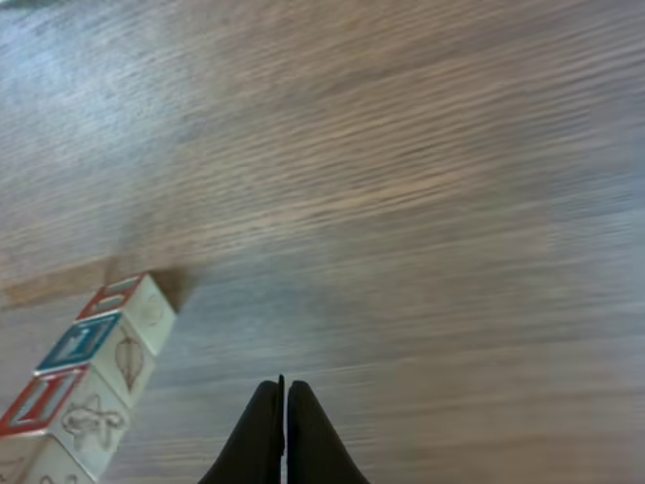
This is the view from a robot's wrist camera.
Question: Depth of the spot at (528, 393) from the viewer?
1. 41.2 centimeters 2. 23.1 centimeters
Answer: 2

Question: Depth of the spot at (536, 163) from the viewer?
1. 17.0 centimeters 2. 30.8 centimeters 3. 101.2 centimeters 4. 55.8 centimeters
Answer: 1

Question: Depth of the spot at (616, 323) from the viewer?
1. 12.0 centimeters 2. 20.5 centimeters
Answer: 2

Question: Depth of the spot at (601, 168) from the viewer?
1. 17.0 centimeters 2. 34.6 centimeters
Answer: 1

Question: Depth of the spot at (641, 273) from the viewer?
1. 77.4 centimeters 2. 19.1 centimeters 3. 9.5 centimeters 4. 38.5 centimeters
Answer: 2

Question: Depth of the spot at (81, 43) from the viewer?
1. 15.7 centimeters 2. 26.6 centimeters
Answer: 1

